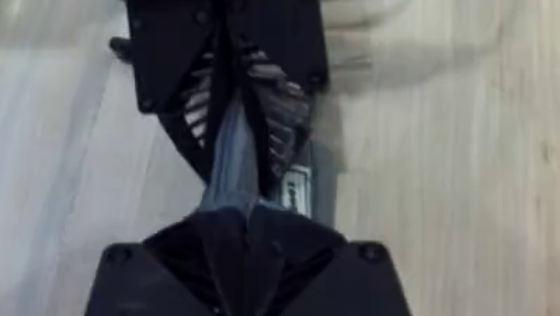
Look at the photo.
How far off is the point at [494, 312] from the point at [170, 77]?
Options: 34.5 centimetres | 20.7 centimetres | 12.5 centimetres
20.7 centimetres
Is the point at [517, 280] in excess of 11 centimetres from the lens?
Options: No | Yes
Yes
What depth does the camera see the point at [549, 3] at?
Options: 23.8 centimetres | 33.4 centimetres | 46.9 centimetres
33.4 centimetres
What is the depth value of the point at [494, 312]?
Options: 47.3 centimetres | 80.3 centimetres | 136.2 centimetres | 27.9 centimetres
27.9 centimetres
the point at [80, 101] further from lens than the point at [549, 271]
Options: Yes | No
Yes
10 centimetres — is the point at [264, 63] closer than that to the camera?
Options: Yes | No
No
